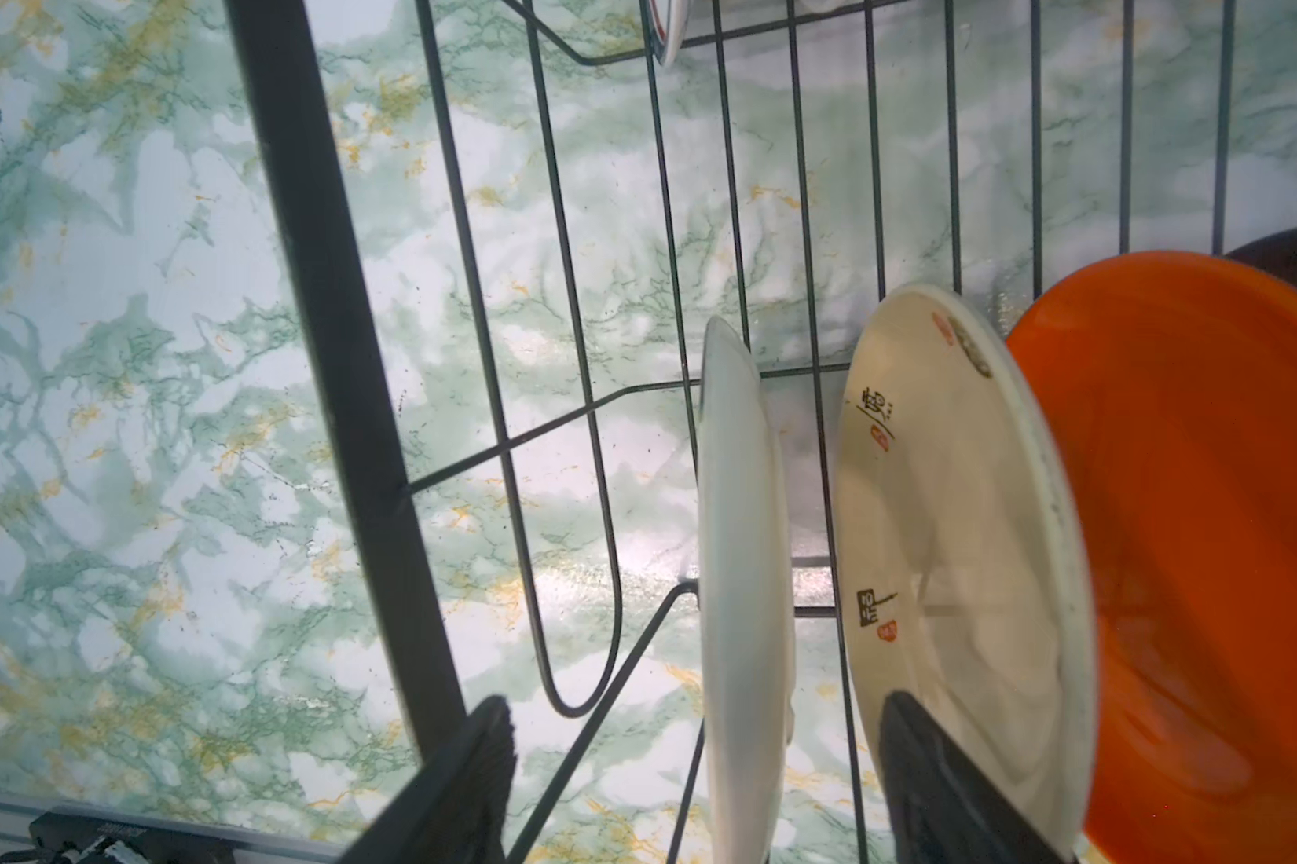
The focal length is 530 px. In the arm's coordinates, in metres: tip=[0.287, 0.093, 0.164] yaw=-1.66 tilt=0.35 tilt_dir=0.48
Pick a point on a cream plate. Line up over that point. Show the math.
Cream plate: pixel (733, 682)
Where the gripper would land: (701, 664)
Offset right in the image ≈ 0.007 m
Offset up in the image ≈ -0.003 m
Image right, in the arm's axes = (cos(yaw), sin(yaw)) = (cos(-1.66), sin(-1.66)) = (-0.089, -0.996)
Image up, in the arm's axes = (-sin(yaw), cos(yaw)) = (0.996, -0.089)
Move = offset right · image right + offset up · image up = 0.007 · (-0.089, -0.996) + (-0.003) · (0.996, -0.089) = (-0.004, -0.007) m
Goal = tip + move = (0.287, 0.093) + (-0.004, -0.007) = (0.283, 0.086) m
Distance to move = √((-0.004)² + (-0.007)²) = 0.008 m
Already lined up (within 0.02 m)? 0.008 < 0.02, so yes
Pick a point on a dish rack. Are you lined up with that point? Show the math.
Dish rack: pixel (377, 485)
Where the gripper would land: (701, 664)
Offset right in the image ≈ -0.064 m
Offset up in the image ≈ 0.036 m
Image right, in the arm's axes = (cos(yaw), sin(yaw)) = (cos(-1.66), sin(-1.66)) = (-0.089, -0.996)
Image up, in the arm's axes = (-sin(yaw), cos(yaw)) = (0.996, -0.089)
Move = offset right · image right + offset up · image up = -0.064 · (-0.089, -0.996) + 0.036 · (0.996, -0.089) = (0.042, 0.061) m
Goal = tip + move = (0.287, 0.093) + (0.042, 0.061) = (0.329, 0.154) m
Distance to move = √(0.042² + 0.061²) = 0.074 m
Lined up (within 0.02 m)? 0.074 ≥ 0.02, so no
